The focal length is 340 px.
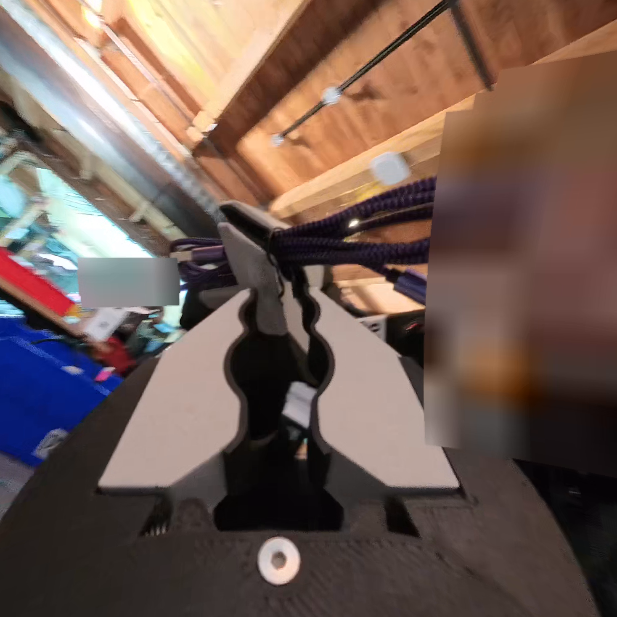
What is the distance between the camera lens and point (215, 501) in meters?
0.070

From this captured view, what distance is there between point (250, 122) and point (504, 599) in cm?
423.6

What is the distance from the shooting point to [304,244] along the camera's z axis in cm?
14.4

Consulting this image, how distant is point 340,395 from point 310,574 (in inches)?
1.58

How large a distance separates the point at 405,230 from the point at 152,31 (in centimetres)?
317.7

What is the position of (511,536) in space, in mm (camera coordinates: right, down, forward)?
(33, 38, 57)

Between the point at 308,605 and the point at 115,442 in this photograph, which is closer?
the point at 308,605

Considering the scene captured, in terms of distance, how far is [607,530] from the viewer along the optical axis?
0.276 metres

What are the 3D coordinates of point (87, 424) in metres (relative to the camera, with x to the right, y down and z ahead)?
(-0.049, 0.026, 0.070)

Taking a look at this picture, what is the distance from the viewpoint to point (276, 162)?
4010mm

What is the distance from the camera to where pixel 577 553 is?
0.925 feet

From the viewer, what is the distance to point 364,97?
2877 mm

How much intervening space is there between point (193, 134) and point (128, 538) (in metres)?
4.351

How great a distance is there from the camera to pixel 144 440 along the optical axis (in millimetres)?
67

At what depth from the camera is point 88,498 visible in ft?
0.184
